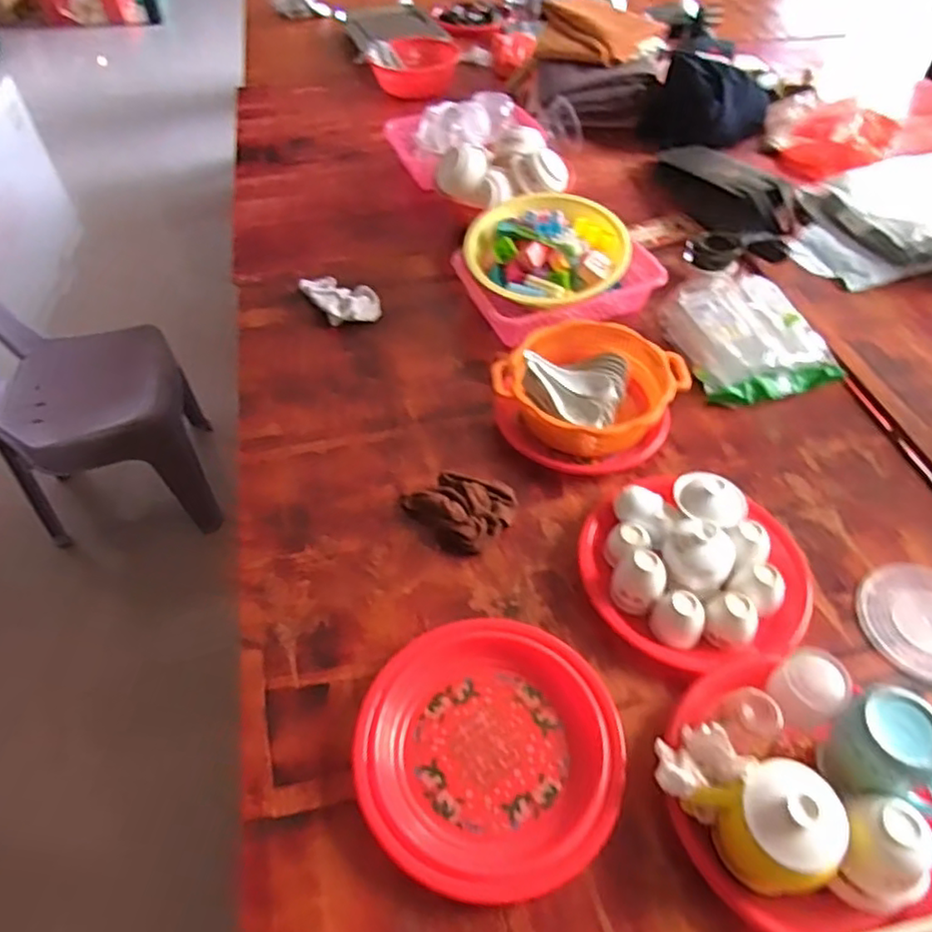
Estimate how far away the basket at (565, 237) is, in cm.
107.5
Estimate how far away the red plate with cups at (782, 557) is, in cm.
76.8
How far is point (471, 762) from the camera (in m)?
0.644
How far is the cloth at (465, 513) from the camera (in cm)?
85.1
